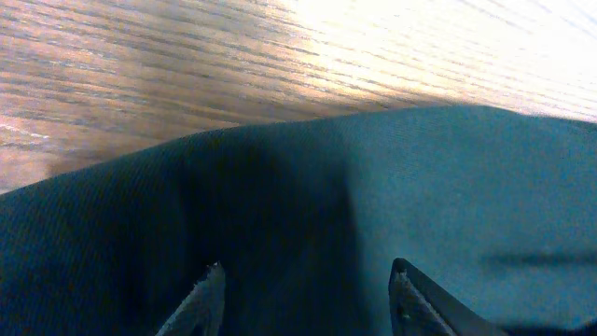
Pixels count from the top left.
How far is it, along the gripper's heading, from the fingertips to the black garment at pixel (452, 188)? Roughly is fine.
Roughly 6cm.
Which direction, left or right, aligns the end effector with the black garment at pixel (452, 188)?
Right, judging by the image.
